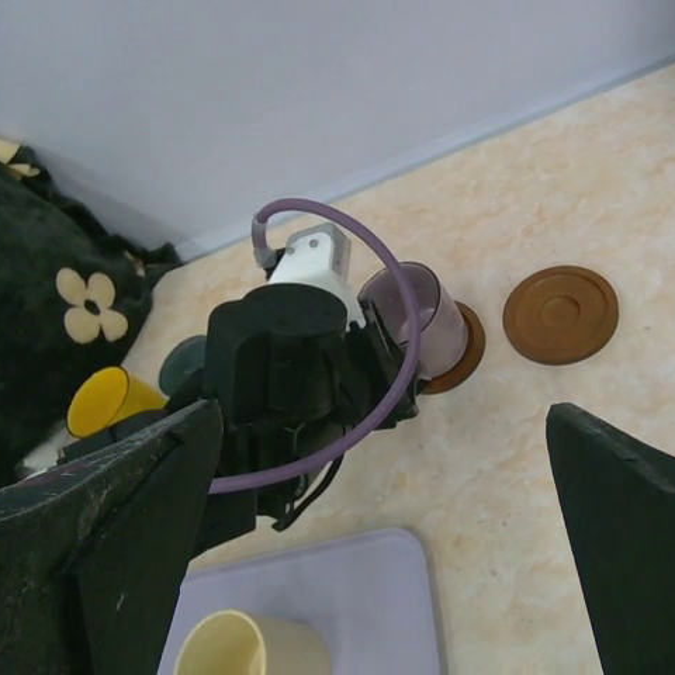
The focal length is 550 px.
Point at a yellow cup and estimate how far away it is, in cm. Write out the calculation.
Pixel: (111, 394)
Endpoints: (68, 412), (146, 383)
Size in the image = sqrt((146 - 68)^2 + (412 - 383)^2) = 83 px
Real size ≈ 9.3 cm
Distance = focal length * real size / size in the image = 550 * 9.3 / 83 = 61.6 cm
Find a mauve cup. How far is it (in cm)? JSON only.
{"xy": [443, 326], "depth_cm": 49.3}
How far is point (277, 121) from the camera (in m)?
0.710
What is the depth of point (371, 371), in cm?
38.4
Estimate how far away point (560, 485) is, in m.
0.141
